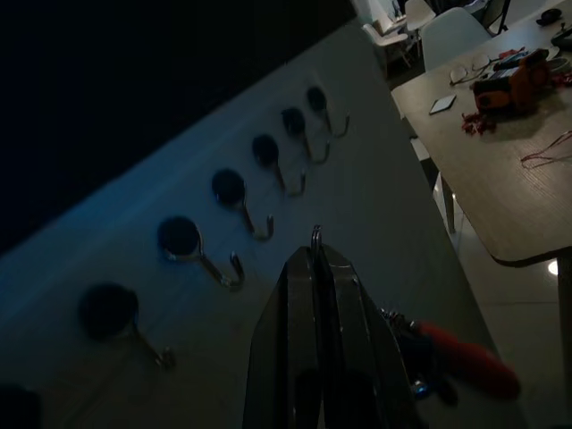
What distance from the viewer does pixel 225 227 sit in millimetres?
176

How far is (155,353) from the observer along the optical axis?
0.136 m

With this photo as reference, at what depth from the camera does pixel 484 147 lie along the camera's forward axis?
695 mm

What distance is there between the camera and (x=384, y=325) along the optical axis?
77 mm

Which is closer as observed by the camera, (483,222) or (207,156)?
(207,156)

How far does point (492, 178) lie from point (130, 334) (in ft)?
2.080

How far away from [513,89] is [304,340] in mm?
822

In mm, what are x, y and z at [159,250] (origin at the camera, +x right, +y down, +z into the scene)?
(-53, 15, 149)

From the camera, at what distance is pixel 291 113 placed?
0.788 feet

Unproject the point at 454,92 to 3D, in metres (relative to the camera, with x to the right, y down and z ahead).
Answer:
(0.459, -0.334, 0.966)

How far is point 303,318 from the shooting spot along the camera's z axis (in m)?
0.076

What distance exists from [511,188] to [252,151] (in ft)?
1.701

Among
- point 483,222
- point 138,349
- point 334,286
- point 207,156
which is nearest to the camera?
point 334,286

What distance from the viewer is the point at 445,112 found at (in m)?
0.899

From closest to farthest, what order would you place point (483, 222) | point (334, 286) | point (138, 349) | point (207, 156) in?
point (334, 286)
point (138, 349)
point (207, 156)
point (483, 222)

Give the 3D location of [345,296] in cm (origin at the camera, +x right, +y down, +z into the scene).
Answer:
(1.4, 1.9, 8.2)

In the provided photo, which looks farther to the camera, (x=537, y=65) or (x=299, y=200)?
(x=537, y=65)

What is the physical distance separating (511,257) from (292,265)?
461 mm

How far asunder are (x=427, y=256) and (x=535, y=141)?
432 millimetres

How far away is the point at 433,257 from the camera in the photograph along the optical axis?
1.247ft

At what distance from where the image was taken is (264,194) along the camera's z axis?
0.203 meters

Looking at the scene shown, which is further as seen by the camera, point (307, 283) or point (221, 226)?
point (221, 226)
